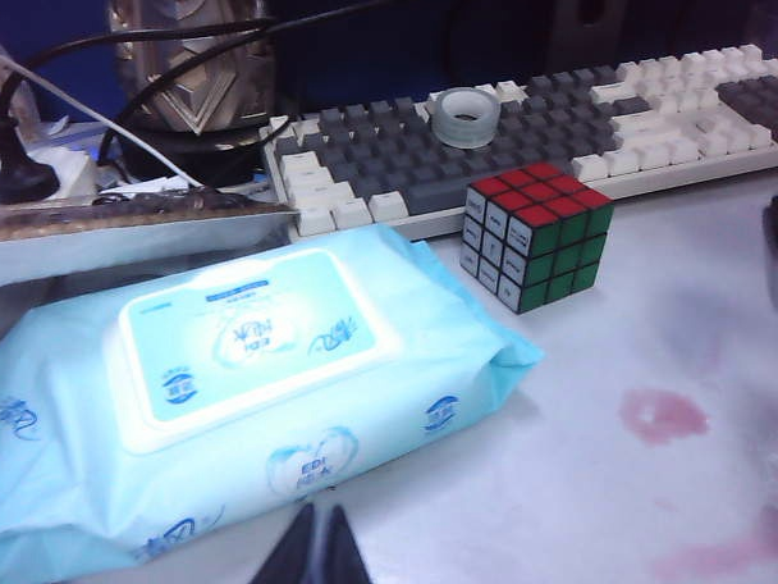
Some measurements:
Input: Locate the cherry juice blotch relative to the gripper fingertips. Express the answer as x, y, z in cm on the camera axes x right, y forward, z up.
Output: 13.5, 16.8, -2.5
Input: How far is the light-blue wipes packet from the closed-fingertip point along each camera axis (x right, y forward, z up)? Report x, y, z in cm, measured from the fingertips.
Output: -5.0, 11.5, -0.3
